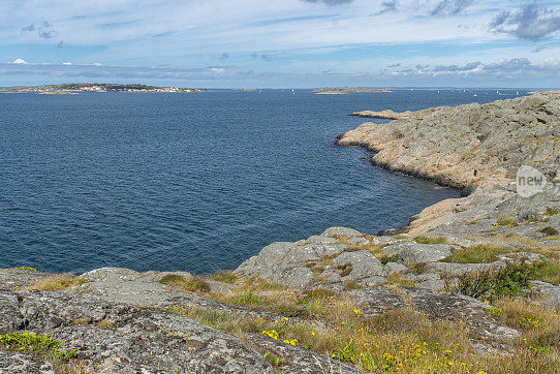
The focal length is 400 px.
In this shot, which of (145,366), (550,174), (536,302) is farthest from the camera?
(550,174)

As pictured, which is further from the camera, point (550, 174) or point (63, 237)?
point (550, 174)

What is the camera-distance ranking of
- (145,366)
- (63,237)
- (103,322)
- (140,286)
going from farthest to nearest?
(63,237), (140,286), (103,322), (145,366)

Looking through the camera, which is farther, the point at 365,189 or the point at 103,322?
the point at 365,189

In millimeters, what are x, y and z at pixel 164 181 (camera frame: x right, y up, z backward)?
(-18722, 950, -69820)

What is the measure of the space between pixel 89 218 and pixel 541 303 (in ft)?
162

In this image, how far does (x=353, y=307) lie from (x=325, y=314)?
1.46m

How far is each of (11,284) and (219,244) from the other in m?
27.0

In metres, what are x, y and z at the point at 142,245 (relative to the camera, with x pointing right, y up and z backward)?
(-13.91, -6.01, -43.65)

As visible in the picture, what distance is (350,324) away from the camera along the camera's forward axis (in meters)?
10.6

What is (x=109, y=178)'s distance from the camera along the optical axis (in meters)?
71.3

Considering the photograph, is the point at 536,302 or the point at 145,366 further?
the point at 536,302

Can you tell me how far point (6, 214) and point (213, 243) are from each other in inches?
1055

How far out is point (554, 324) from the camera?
10685 mm

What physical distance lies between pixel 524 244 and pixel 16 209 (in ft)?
187

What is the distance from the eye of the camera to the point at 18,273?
2053 centimetres

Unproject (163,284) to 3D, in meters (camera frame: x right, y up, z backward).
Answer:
(-5.53, -4.76, -20.54)

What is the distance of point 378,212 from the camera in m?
55.0

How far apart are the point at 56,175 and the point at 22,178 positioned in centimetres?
458

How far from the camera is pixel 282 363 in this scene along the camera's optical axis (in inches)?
287

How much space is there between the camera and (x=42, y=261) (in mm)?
39887

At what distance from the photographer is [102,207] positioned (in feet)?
183

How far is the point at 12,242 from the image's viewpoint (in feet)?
145
